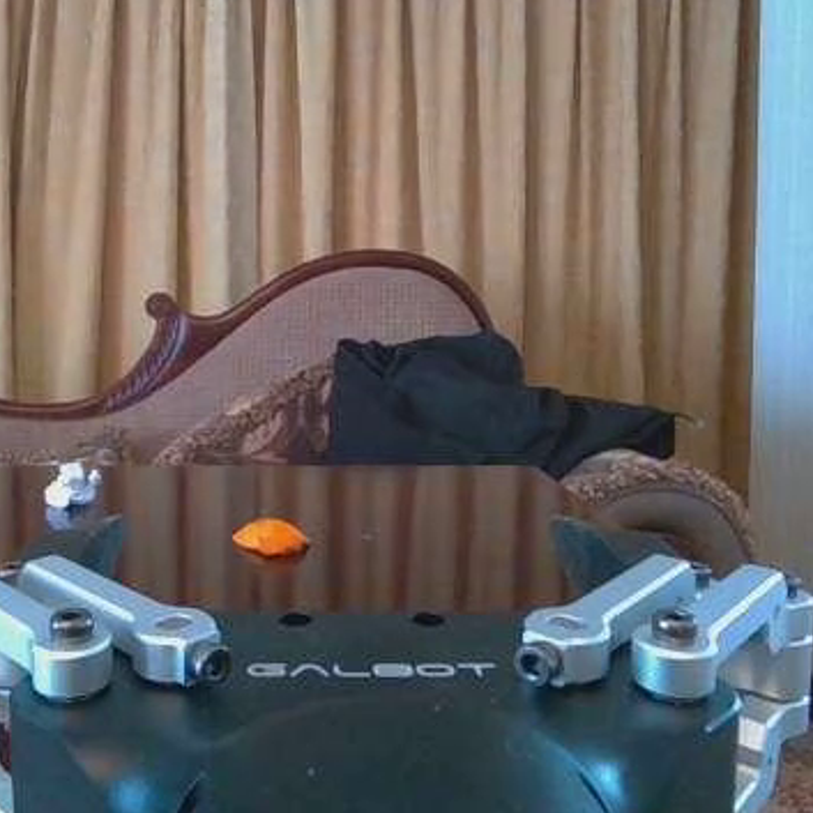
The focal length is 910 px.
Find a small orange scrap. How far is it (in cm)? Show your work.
Pixel: (263, 537)
Edge pixels: (233, 537), (307, 537)
Apparent span = 307 - 233 = 74 px
Real span ≈ 5.7 cm
Distance from the camera = focal length · real span / apparent span = 910 · 5.7 / 74 = 70.1 cm
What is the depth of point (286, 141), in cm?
267.3
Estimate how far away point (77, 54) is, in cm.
262.1
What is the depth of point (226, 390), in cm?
207.6
